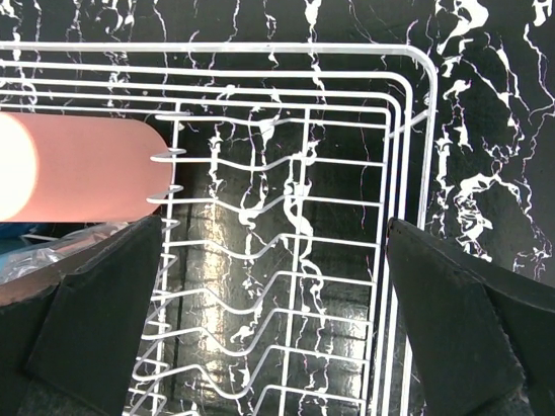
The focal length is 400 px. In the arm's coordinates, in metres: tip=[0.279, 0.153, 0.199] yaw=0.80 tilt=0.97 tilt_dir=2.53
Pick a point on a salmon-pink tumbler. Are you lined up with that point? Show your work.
Salmon-pink tumbler: pixel (20, 167)
Spot straight below the gripper: (324, 219)
Error right in the picture ≈ -0.141 m
Error up in the picture ≈ 0.030 m
Picture right, in the arm's axes = (cos(yaw), sin(yaw)) = (cos(0.80), sin(0.80)) = (0.697, 0.717)
Picture up, in the arm's axes = (-sin(yaw), cos(yaw)) = (-0.717, 0.697)
Move = error right × picture right + error up × picture up = -0.141 × (0.697, 0.717) + 0.030 × (-0.717, 0.697) = (-0.120, -0.080) m
New position = tip + move = (0.279, 0.153) + (-0.120, -0.080) = (0.159, 0.073) m
Distance to move = √((-0.120)² + (-0.080)²) = 0.144 m
Lined up (within 0.02 m)? 0.144 ≥ 0.02, so no
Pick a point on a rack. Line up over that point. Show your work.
Rack: pixel (76, 84)
Spot straight below the gripper: (324, 219)
Error right in the picture ≈ -0.233 m
Error up in the picture ≈ 0.129 m
Picture right, in the arm's axes = (cos(yaw), sin(yaw)) = (cos(0.80), sin(0.80)) = (0.697, 0.717)
Picture up, in the arm's axes = (-sin(yaw), cos(yaw)) = (-0.717, 0.697)
Move = error right × picture right + error up × picture up = -0.233 × (0.697, 0.717) + 0.129 × (-0.717, 0.697) = (-0.255, -0.077) m
New position = tip + move = (0.279, 0.153) + (-0.255, -0.077) = (0.024, 0.076) m
Distance to move = √((-0.255)² + (-0.077)²) = 0.266 m
Already lined up (within 0.02 m)? 0.266 ≥ 0.02, so no
